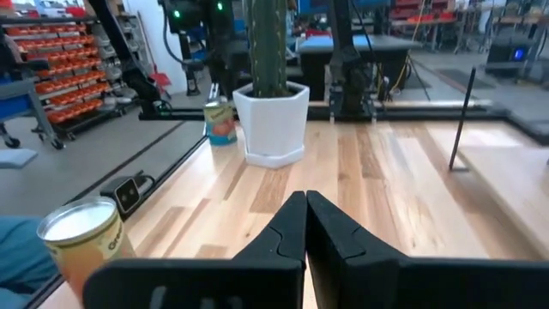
Next, the distance between point (117, 97) and the yellow-labelled can at (81, 236). (in m) 4.584
checking depth order, point (117, 97) or point (32, 28) nearer the camera? point (32, 28)
What is the distance between the camera and the yellow-labelled can at (81, 236) (m)? 0.255
Report the depth value at point (330, 129). (in m) 0.712
So how far away from us is point (270, 178) in this picture (m)? 0.511
What distance separates point (356, 212) from the camera (m)? 0.410
Which is farther from the spot the photo was taken from, point (95, 63) or point (363, 177)? point (95, 63)
how far between point (270, 178) and point (330, 129)
(in m) 0.274
